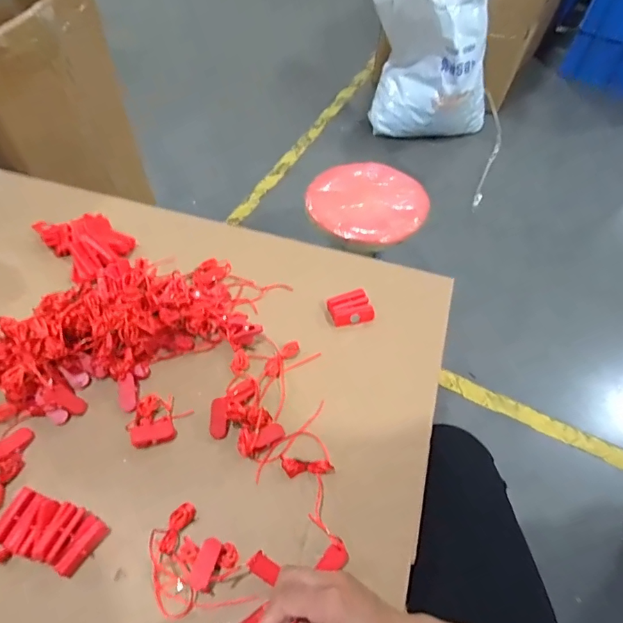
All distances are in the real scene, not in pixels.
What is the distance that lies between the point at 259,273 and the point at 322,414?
0.258 m

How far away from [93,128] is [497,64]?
4.553ft

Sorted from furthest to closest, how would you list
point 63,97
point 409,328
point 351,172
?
point 351,172 → point 63,97 → point 409,328

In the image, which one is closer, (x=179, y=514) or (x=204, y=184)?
(x=179, y=514)

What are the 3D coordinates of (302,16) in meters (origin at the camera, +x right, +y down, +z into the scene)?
(-0.038, -1.131, 1.778)

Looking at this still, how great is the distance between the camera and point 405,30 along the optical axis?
5.025 ft

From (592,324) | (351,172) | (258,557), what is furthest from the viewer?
(592,324)

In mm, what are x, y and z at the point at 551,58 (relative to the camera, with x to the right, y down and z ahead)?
(1164, -1225, 2299)

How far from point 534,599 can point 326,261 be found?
507 mm

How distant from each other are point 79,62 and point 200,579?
959 mm

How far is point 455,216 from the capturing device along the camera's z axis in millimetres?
1495

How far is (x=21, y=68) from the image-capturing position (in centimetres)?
80.5

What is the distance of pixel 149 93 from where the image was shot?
181.3 centimetres

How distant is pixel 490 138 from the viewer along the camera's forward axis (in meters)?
1.770

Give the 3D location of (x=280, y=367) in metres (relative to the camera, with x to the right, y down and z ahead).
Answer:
(-0.043, 0.077, 0.601)

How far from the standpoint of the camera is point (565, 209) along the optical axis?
1496 millimetres

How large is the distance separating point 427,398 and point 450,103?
129.7cm

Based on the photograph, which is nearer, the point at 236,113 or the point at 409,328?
the point at 409,328

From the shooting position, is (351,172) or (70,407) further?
(351,172)

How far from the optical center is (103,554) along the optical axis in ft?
1.526

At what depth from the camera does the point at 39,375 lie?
0.535 metres

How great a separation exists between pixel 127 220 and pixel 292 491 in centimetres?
52.5

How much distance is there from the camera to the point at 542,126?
5.951 ft
